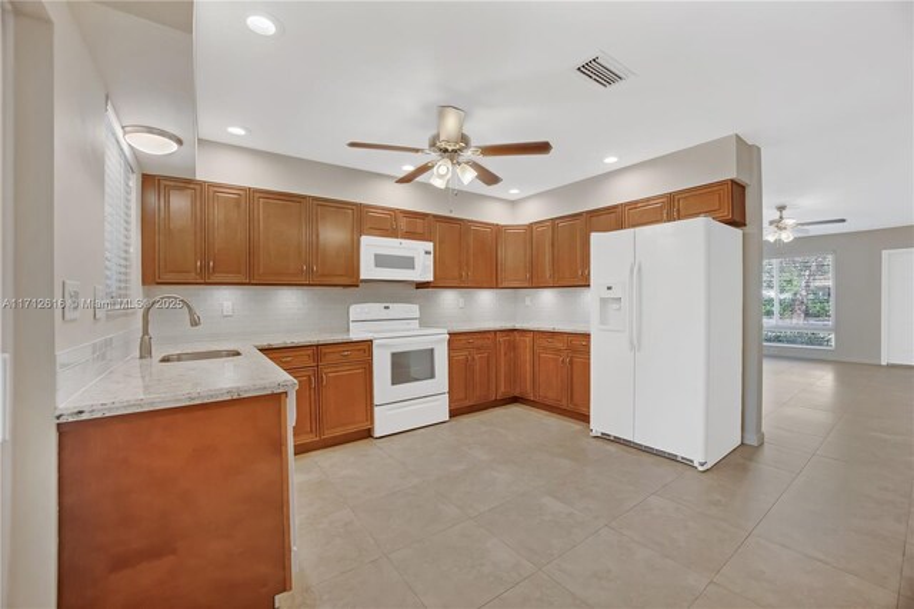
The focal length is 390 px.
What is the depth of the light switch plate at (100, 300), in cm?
169.6
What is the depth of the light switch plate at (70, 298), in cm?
131.9
